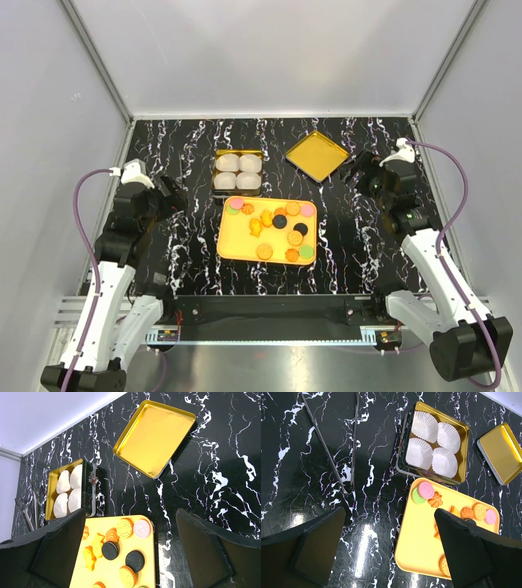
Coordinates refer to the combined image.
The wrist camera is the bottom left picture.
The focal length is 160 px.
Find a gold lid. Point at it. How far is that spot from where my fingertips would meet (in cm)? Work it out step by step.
Where the fingertips would meet: pixel (130, 512), depth ≈ 14.9 cm
Gold lid: pixel (155, 436), depth ≈ 41.5 cm
Ahead = object depth - fingertip depth = 41.5 - 14.9 = 26.6 cm
Right of the fingertips ≈ 6.2 cm
Down from the fingertips ≈ -16.2 cm
Total distance = √(ahead² + right² + down²) = √(26.6² + 6.2² + (-16.2)²) = 31.8 cm
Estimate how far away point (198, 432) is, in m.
0.359
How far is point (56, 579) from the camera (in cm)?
9.3
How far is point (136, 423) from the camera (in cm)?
46.0
